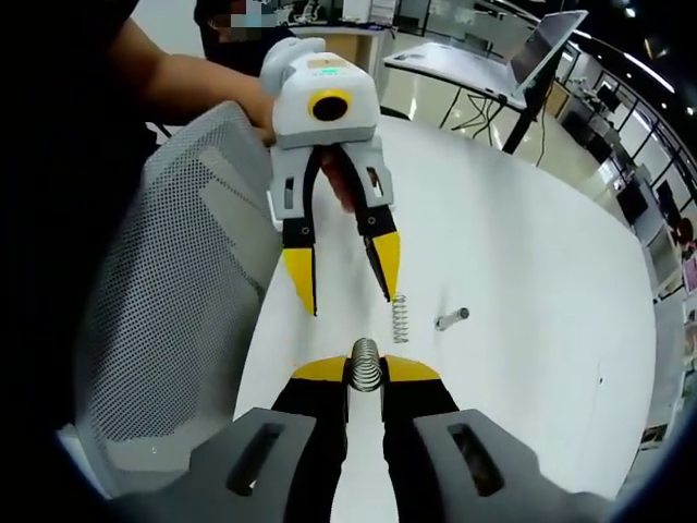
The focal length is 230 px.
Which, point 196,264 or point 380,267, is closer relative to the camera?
point 380,267

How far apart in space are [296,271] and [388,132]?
1.204 ft

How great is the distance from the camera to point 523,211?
33.0cm

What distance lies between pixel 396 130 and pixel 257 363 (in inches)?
17.83

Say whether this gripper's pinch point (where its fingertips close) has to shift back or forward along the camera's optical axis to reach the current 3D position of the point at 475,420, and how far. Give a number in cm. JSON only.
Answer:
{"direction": "back", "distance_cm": 7.8}

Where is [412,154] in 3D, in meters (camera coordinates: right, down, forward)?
(0.096, -0.183, 0.368)

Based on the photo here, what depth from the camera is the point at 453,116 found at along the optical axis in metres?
1.643

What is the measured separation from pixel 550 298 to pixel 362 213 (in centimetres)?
32.2

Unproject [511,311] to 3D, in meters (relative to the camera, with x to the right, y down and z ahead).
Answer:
(0.202, 0.069, 0.248)

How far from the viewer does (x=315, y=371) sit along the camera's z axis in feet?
0.303

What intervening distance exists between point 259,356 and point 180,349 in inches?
3.47

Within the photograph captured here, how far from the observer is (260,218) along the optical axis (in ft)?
0.914

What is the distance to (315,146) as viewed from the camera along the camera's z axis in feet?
0.519

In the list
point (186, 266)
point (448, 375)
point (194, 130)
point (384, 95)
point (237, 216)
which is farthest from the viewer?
point (384, 95)

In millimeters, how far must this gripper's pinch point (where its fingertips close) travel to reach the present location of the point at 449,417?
79

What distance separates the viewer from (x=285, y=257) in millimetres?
149

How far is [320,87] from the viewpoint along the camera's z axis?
103 mm

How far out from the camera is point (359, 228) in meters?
0.167

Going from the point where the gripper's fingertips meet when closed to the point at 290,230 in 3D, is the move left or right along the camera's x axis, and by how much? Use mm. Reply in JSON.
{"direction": "left", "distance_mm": 49}

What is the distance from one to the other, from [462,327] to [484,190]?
9.58 inches

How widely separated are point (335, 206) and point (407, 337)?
0.628ft

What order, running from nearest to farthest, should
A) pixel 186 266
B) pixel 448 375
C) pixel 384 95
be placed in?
pixel 186 266, pixel 448 375, pixel 384 95

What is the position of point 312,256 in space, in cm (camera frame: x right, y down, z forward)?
(-3.0, -0.1, 15.3)

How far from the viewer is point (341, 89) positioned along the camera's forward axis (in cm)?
10.6

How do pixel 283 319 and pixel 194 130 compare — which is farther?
pixel 283 319

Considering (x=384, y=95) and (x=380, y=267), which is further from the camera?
(x=384, y=95)

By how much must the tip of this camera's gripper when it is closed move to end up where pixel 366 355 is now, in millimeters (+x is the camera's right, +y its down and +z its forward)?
(1, -9, -8)
